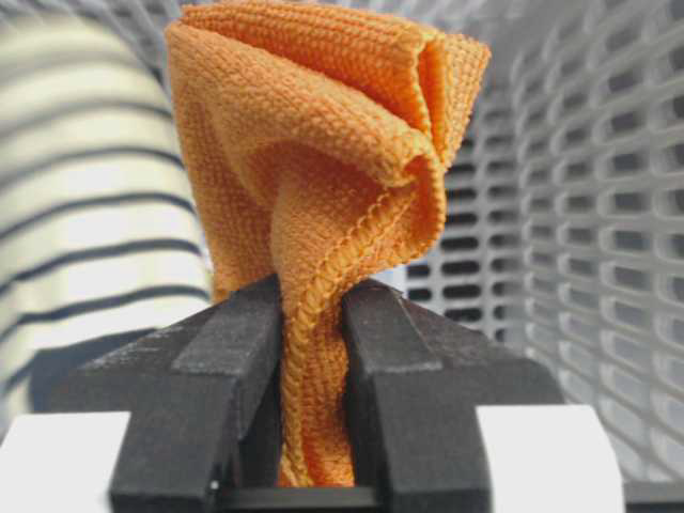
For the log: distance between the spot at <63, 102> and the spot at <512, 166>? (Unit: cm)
22.1 centimeters
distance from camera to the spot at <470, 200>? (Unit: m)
0.368 meters
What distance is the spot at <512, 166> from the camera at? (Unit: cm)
35.8 centimeters
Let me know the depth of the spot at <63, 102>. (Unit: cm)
26.8 centimeters
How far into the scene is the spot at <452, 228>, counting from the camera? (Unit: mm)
368 millimeters
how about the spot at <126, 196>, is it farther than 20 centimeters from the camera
yes
